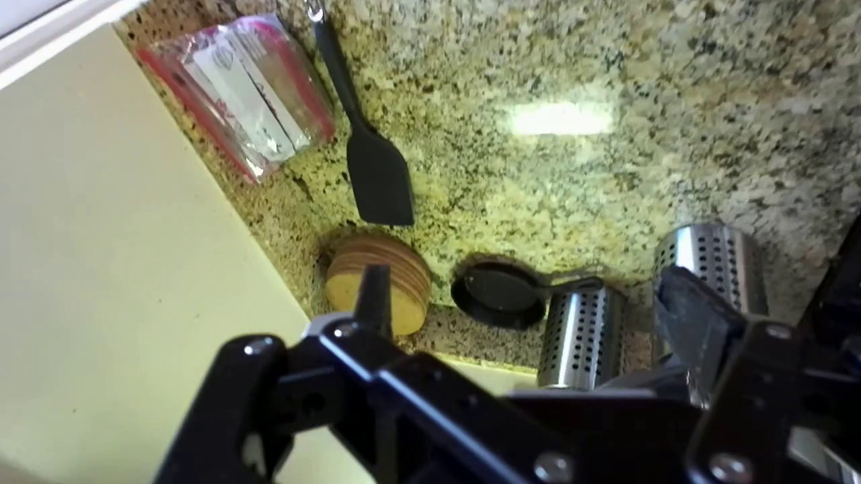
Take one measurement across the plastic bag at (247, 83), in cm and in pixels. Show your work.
Real size ≈ 15.7 cm
Edge pixels: (200, 123), (296, 43)
Size in the image = √((296 − 200)² + (123 − 43)²) = 125 px
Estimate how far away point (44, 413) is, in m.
0.50
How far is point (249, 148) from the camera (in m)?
0.63
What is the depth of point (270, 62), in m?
0.57
